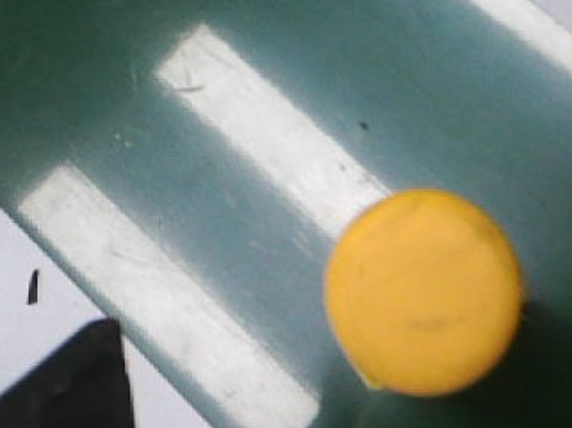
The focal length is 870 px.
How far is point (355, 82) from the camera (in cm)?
24.8
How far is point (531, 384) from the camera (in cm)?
22.4
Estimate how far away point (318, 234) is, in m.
0.24
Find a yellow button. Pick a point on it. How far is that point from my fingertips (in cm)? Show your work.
Where the fingertips would meet: pixel (392, 376), depth ≈ 11.7 cm
Yellow button: pixel (423, 273), depth ≈ 15.8 cm
Ahead = object depth − fingertip depth = 15.8 − 11.7 = 4.1 cm
Right of the fingertips ≈ 0.6 cm
Down from the fingertips ≈ -0.8 cm
Straight-line distance = √(ahead² + right² + down²) = √(4.1² + 0.6² + (-0.8)²) = 4.2 cm
